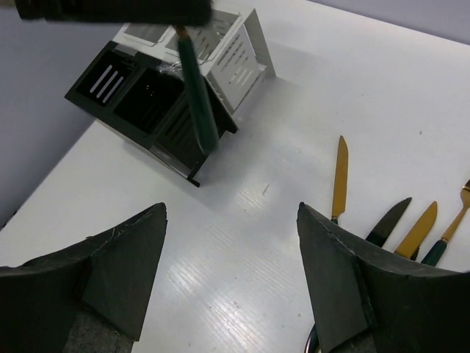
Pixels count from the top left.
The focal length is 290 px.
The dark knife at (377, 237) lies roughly 25 centimeters from the fingertips.
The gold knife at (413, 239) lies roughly 27 centimeters from the fingertips.
